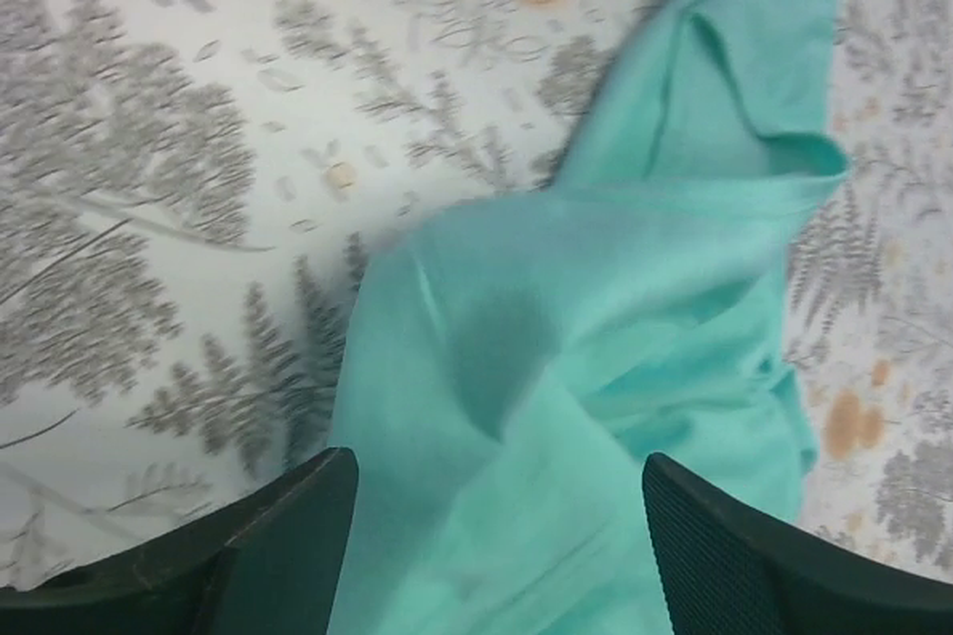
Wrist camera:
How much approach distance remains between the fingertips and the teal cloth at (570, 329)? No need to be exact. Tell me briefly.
Estimated 6 centimeters.

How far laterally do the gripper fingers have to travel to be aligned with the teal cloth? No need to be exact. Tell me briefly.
Around 2 centimeters to the right.

